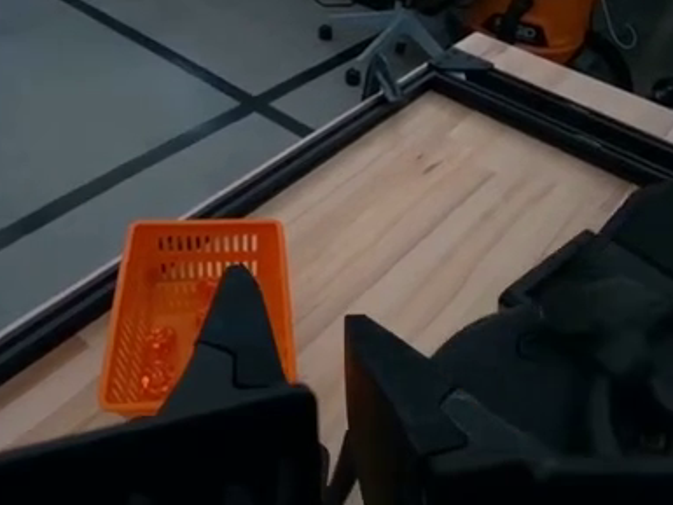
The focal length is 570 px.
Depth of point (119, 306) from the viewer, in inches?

14.2 in

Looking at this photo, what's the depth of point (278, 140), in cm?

206.5 cm

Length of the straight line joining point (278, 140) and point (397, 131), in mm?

1484 mm

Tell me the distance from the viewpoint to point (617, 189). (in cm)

59.8 cm

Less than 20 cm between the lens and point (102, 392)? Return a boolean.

false

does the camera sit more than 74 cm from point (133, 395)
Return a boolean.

false

